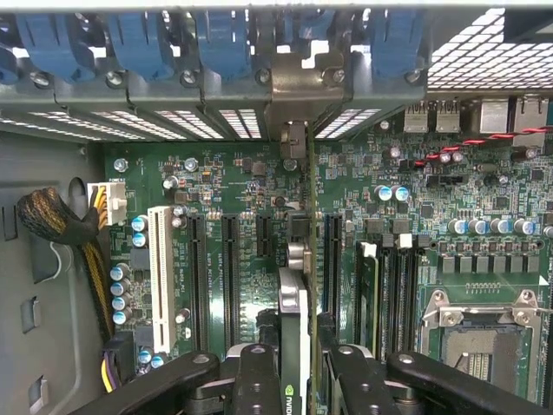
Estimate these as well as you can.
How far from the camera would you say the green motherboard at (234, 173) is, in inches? Roughly 8.0 in from the viewpoint.
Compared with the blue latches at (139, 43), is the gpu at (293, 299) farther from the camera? Yes
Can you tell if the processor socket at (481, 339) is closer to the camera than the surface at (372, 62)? No
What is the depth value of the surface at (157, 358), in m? It's about 0.207 m away.
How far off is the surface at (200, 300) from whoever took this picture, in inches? The camera is 8.2 in from the surface at (200, 300).
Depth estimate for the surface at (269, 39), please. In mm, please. About 90 mm.
